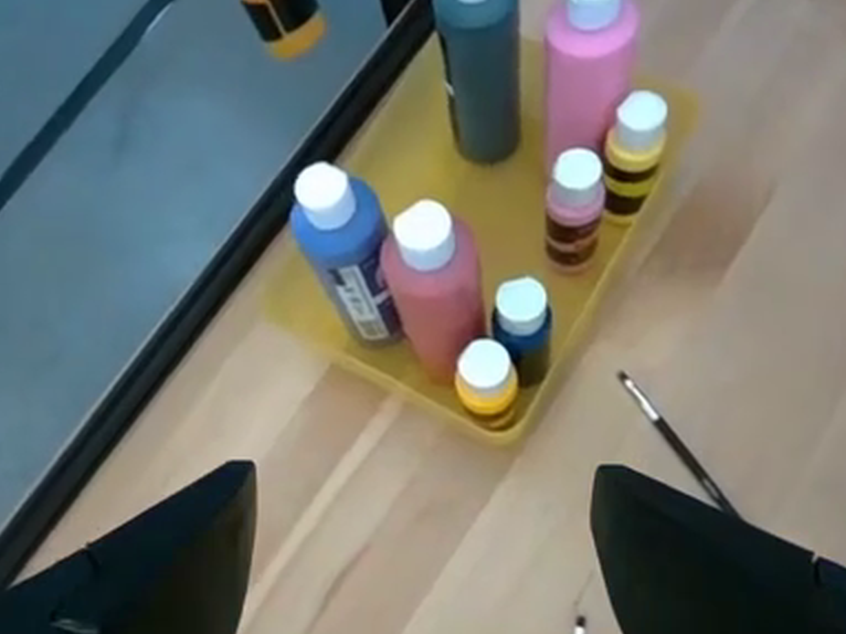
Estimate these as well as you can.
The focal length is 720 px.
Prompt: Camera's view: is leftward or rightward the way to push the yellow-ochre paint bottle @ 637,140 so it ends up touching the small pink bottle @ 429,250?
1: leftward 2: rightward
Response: 1

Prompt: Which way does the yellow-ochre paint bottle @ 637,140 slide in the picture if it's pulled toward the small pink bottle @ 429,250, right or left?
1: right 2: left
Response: 2

